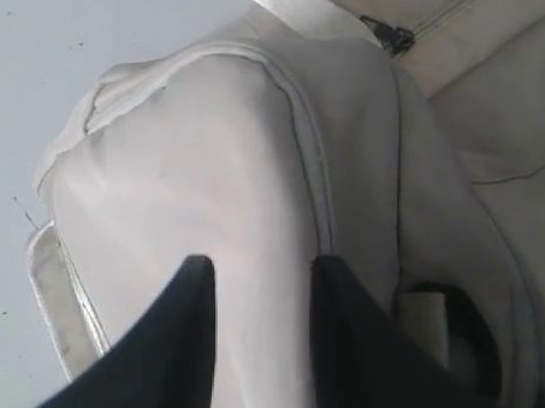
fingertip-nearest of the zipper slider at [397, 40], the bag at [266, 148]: the bag
